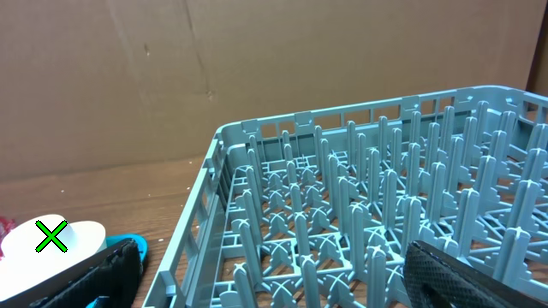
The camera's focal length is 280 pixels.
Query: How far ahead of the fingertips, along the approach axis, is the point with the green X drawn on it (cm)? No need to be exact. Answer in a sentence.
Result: Ignoring sideways offset, the point with the green X drawn on it is ahead of the fingertips along the approach axis by 16 cm.
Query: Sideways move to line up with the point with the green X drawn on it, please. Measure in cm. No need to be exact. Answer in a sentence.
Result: The left/right displacement of the point with the green X drawn on it relative to the tool tip is 24 cm to the left.
